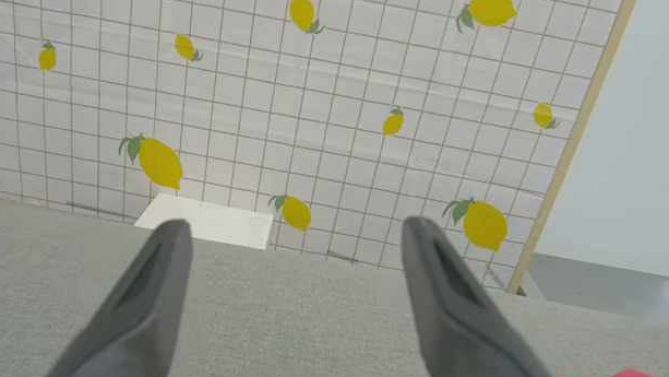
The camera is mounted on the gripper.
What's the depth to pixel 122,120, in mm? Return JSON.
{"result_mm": 906}

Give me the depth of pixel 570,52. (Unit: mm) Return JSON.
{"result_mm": 871}

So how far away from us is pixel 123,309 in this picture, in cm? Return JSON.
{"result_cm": 8.3}

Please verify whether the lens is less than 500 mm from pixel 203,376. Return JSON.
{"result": true}

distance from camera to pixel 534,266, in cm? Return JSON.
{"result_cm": 122.8}

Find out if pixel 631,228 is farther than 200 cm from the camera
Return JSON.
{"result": false}

